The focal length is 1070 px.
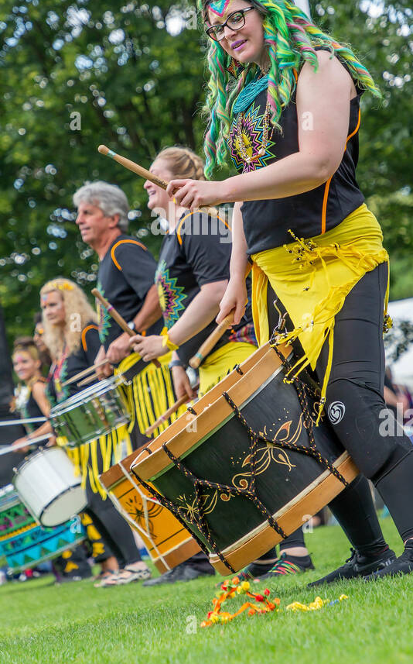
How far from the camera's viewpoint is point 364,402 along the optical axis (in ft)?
12.0

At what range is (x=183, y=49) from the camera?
17.4 meters

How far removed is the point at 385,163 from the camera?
20.9 metres

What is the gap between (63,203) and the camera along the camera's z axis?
17.7 meters

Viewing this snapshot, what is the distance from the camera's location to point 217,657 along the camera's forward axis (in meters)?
2.74

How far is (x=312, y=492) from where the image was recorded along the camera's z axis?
3808mm

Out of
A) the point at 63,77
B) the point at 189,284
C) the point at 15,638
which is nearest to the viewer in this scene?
the point at 15,638

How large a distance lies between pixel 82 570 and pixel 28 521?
6.61 feet

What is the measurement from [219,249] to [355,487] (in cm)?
170

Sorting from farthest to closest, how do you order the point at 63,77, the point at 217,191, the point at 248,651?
the point at 63,77, the point at 217,191, the point at 248,651

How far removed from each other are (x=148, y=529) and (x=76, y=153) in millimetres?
13092

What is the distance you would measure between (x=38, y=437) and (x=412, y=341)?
41.8 feet

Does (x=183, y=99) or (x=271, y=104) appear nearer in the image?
(x=271, y=104)

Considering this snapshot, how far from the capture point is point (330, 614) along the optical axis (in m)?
3.17

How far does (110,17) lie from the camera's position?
17.9 m

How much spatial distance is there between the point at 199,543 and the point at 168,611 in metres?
0.54

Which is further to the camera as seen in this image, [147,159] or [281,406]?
[147,159]

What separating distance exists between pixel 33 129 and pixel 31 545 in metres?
8.76

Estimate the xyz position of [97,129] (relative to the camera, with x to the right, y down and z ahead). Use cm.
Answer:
(-186, -344, 1807)

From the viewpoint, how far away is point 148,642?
3.44m

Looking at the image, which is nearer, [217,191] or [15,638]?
[217,191]

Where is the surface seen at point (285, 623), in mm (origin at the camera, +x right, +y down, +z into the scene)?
(231, 846, 3203)

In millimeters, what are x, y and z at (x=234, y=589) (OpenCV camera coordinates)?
(98, 895, 3827)
